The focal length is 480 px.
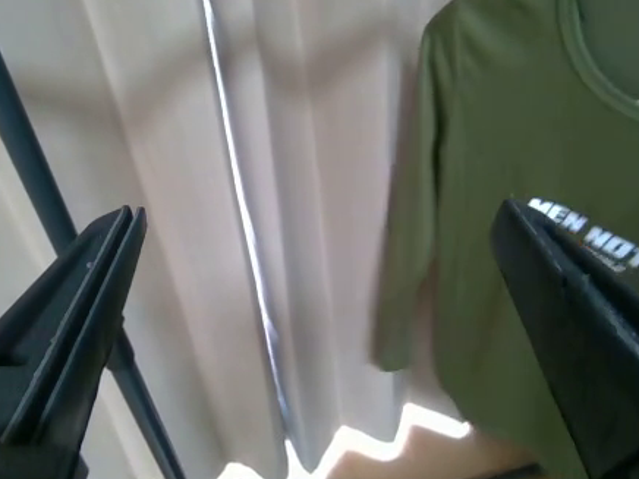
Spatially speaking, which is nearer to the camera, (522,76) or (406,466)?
(522,76)

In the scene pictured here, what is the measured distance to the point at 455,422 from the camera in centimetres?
108.2

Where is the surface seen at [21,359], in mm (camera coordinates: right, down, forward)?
(-62, 25, 95)

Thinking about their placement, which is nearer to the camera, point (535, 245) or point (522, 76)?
point (535, 245)

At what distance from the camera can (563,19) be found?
0.416 m

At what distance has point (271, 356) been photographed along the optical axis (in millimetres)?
786

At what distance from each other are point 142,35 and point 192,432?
71.1cm

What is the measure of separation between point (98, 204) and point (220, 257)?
172 mm

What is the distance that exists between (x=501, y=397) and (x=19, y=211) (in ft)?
2.176

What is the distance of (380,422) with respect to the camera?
1.003m

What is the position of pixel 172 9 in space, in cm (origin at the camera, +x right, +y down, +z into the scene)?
(-14.3, -22.4, 45.5)

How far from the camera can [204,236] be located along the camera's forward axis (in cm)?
63.3

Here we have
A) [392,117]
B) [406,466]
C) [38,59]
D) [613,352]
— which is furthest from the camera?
[406,466]

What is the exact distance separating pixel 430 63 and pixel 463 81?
0.152 ft

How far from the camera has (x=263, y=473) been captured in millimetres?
1014

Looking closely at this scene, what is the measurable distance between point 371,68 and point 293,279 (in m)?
0.305

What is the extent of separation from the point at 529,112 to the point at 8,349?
48.4 centimetres

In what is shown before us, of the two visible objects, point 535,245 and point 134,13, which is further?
point 134,13

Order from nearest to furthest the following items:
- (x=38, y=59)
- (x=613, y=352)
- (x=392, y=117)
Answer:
1. (x=613, y=352)
2. (x=38, y=59)
3. (x=392, y=117)

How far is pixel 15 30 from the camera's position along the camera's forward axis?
0.421m

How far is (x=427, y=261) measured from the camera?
2.254 feet

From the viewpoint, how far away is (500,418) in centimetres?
71.0

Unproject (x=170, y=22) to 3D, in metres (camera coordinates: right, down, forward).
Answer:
(-0.147, -0.215, 0.464)
